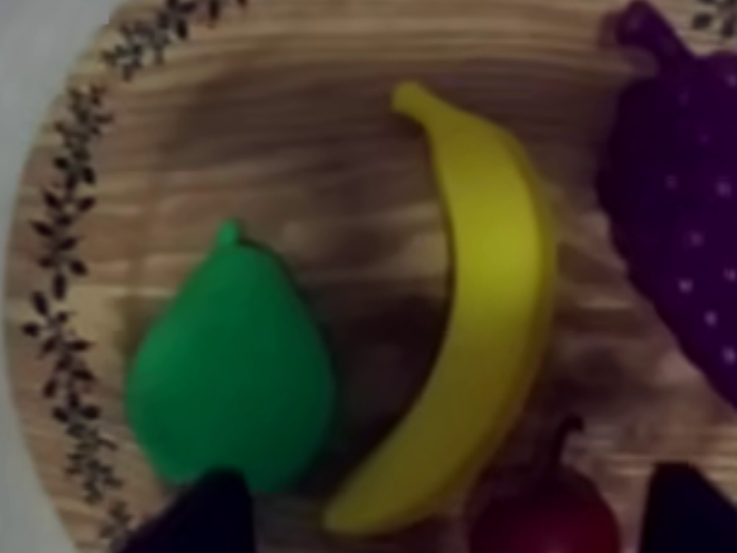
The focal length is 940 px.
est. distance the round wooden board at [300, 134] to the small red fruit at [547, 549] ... 6 inches
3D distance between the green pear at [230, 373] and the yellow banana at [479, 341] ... 3 inches
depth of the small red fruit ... 11 inches
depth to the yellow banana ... 11 inches
